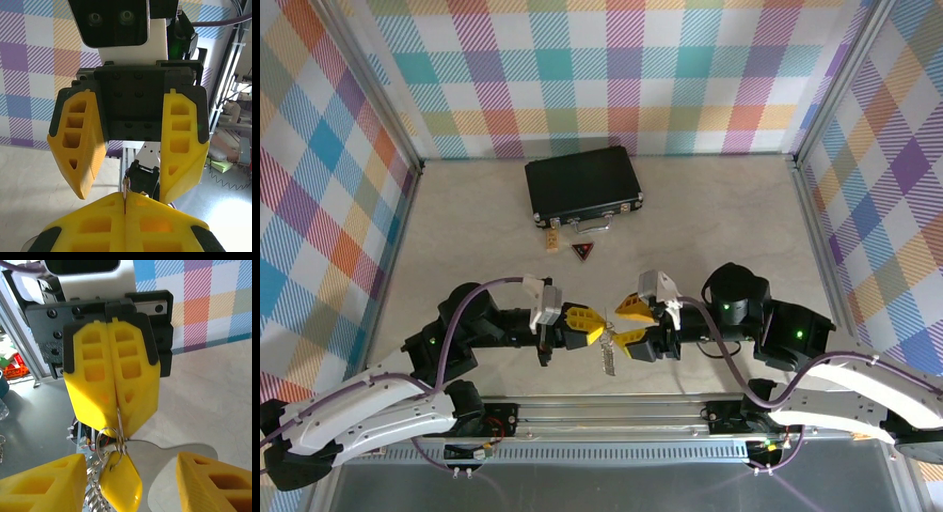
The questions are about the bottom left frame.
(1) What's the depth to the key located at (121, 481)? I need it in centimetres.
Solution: I'd say 9.8 centimetres.
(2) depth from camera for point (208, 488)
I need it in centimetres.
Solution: The depth is 6.1 centimetres.
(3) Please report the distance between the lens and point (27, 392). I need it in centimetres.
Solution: Estimated at 72.6 centimetres.
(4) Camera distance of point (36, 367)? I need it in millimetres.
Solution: Its depth is about 751 millimetres.
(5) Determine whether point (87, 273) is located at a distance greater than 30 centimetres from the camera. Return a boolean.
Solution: False
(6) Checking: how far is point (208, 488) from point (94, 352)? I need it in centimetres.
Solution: I get 8.1 centimetres.
